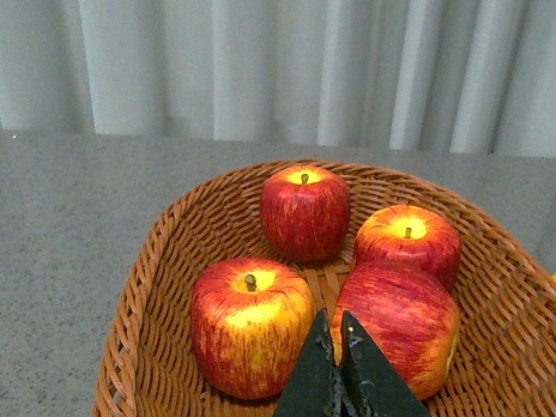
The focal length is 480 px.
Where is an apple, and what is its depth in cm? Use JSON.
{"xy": [253, 312], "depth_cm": 23.1}
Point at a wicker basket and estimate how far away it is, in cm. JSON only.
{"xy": [541, 402], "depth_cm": 23.8}
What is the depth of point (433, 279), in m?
0.249
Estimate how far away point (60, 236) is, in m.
0.422
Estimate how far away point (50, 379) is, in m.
0.282
